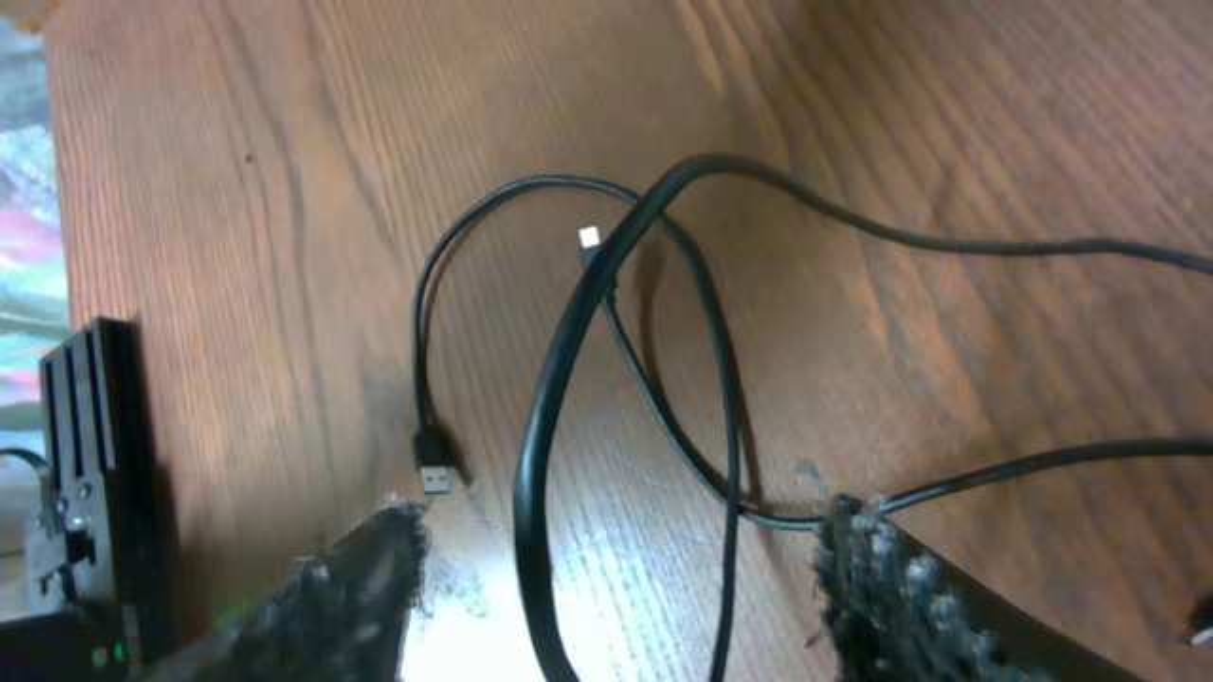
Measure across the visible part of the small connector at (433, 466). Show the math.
Real size: about 3.2 cm
Endpoints: (426, 426), (439, 493)
Apparent size = sqrt((439 - 426)^2 + (493 - 426)^2) = 68 px
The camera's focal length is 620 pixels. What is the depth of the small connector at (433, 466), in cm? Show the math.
Distance = focal length * real size / apparent size = 620 * 3.2 / 68 = 29.2 cm
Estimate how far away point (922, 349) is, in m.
0.23
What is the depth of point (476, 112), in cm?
33.2
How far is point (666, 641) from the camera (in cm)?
23.8
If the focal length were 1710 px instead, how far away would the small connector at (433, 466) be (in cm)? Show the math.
Distance = focal length * real size / apparent size = 1710 * 3.2 / 68 = 80.5 cm
